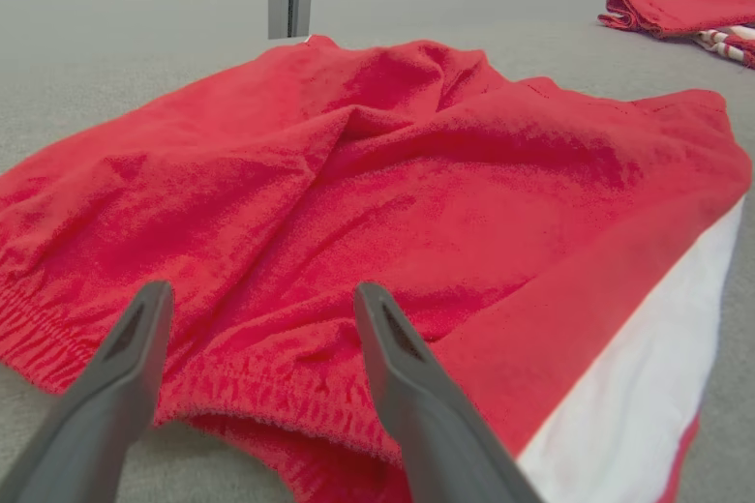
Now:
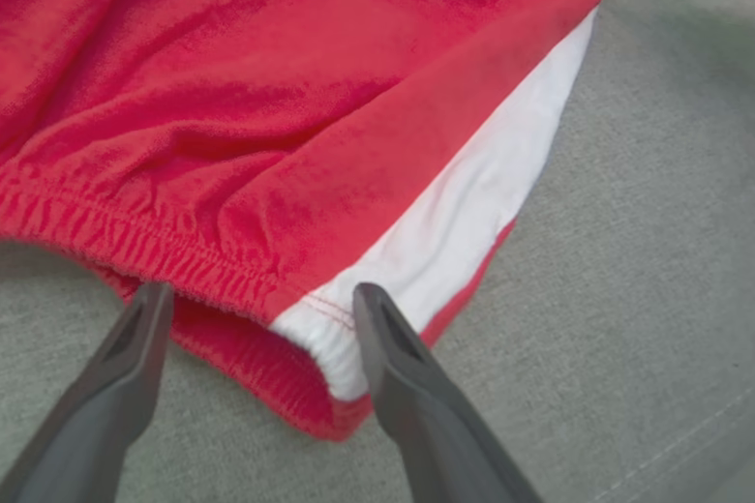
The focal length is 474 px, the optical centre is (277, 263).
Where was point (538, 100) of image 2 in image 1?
[693, 292]
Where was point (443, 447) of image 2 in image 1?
on the gripper
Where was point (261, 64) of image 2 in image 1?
[411, 264]
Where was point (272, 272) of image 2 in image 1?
hidden
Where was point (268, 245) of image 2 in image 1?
hidden
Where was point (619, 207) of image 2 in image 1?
out of view
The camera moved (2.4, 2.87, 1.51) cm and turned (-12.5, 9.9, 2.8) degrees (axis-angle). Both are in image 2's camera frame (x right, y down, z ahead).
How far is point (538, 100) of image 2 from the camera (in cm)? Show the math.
In image 1: (693, 292)
Lens distortion: too large to triangulate
Depth by eye ~ 17.8 cm
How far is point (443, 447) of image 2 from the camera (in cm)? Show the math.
In image 1: it moves with the camera, so can't triangulate
Depth by eye ~ 6.7 cm
